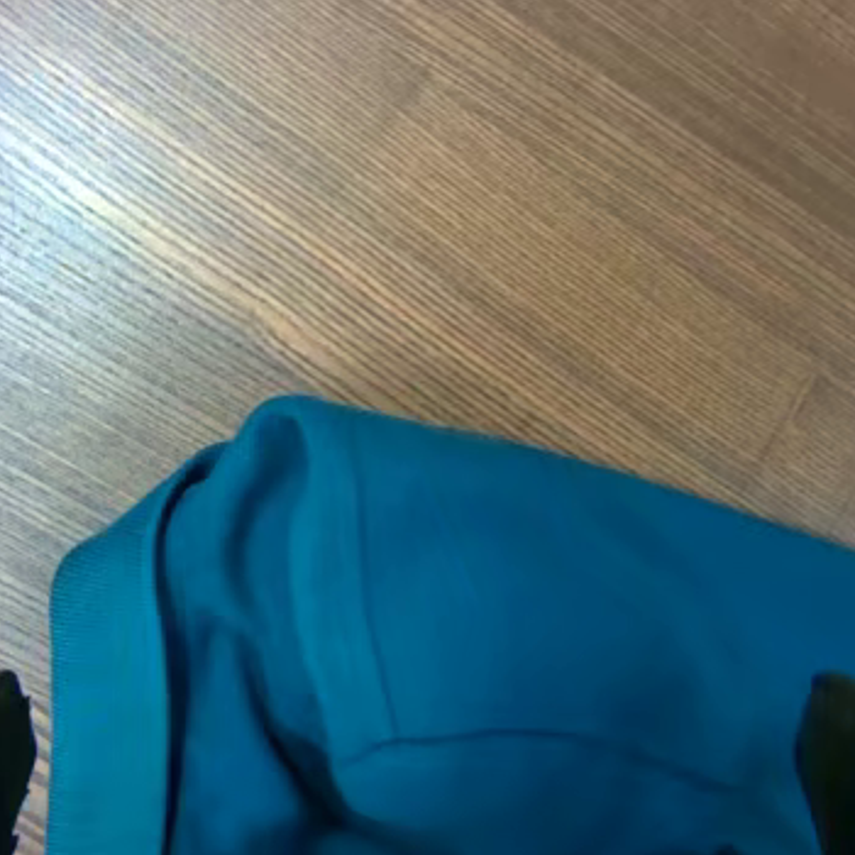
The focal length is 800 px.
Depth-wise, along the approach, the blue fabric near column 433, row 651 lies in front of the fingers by 115 millimetres.
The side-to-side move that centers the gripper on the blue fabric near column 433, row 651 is 4 millimetres to the right.
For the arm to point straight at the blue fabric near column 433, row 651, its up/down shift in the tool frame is 92 millimetres down.
